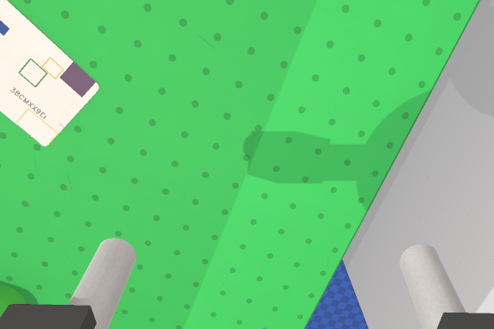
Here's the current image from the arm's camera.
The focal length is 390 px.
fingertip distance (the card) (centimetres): 17.8
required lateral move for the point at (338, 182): right
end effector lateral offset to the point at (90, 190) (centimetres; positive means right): -11.6
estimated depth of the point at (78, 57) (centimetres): 22.5
